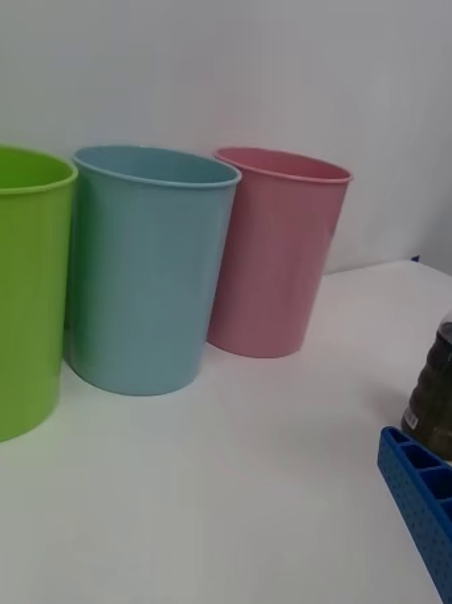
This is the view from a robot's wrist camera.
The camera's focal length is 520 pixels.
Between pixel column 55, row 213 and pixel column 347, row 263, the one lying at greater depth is pixel column 347, row 263.
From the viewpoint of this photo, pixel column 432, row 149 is 967 mm away.
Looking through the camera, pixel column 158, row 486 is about 398 mm away.
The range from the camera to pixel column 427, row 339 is 743 mm.
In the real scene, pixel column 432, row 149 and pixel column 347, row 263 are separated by 262 mm, point to point.
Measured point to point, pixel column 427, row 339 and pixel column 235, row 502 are 449 mm apart.
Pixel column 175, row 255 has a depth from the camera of 451 mm.
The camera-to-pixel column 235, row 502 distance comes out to 401 mm.
